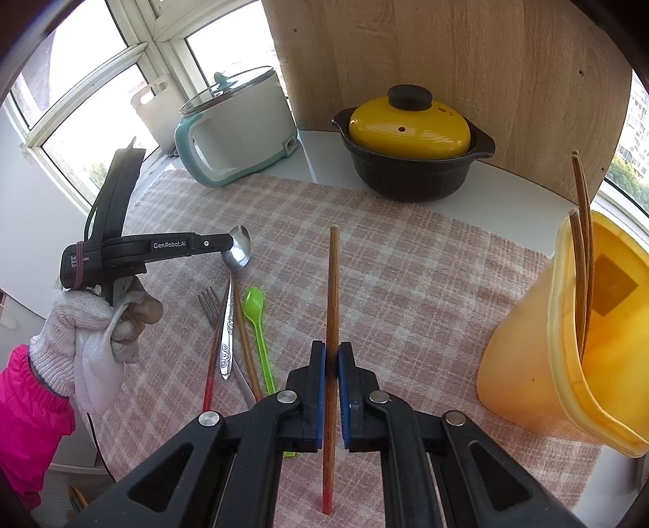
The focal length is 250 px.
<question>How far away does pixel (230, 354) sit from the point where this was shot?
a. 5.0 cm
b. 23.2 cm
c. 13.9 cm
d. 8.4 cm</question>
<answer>b. 23.2 cm</answer>
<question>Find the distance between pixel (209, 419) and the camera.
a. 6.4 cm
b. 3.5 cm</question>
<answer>a. 6.4 cm</answer>
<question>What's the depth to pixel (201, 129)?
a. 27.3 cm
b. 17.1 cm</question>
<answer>a. 27.3 cm</answer>
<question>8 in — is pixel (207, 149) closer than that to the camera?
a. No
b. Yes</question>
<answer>a. No</answer>
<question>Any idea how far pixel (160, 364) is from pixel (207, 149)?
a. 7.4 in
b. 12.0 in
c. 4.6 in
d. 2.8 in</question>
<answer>b. 12.0 in</answer>
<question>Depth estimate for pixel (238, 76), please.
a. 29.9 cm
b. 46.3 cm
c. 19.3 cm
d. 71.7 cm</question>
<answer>a. 29.9 cm</answer>
